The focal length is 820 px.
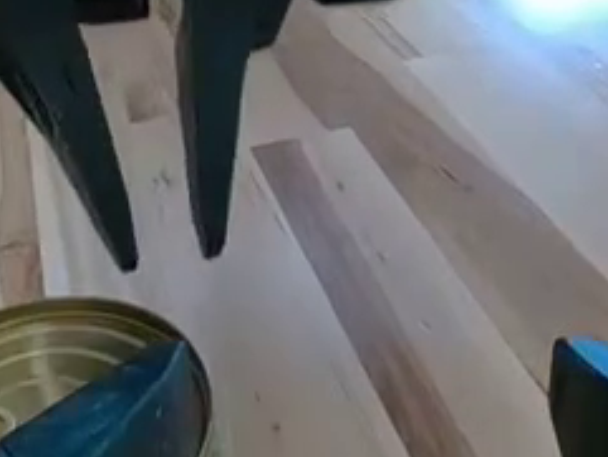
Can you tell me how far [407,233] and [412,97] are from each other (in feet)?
0.329

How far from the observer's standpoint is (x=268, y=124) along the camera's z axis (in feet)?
1.168

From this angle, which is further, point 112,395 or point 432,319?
point 432,319

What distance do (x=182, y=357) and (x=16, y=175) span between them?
260 mm

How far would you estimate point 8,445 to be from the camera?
0.242ft

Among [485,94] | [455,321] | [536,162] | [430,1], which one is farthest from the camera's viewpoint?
[430,1]

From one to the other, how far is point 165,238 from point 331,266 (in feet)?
0.204

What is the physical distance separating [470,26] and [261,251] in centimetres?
20.5

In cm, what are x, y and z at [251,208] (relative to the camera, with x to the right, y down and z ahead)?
(-2.0, -0.8, 30.9)

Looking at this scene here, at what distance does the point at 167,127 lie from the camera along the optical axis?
1.172ft

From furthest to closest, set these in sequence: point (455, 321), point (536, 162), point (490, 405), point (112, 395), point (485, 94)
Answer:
point (485, 94)
point (536, 162)
point (455, 321)
point (490, 405)
point (112, 395)

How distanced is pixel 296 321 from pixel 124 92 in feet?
0.588

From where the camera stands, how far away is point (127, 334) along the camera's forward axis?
0.202m

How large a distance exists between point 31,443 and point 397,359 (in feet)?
0.588

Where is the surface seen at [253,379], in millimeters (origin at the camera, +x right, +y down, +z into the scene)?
(-15, 44, 240)

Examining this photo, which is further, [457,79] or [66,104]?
[457,79]

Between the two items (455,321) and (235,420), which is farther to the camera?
(455,321)

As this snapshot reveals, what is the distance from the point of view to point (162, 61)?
1.344ft

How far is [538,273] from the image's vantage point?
10.66 inches

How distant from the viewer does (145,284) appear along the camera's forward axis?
0.909 ft

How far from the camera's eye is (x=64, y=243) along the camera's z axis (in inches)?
11.70

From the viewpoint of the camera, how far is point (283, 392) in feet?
0.775

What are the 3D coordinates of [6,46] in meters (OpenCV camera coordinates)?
(-0.066, -0.040, 0.181)
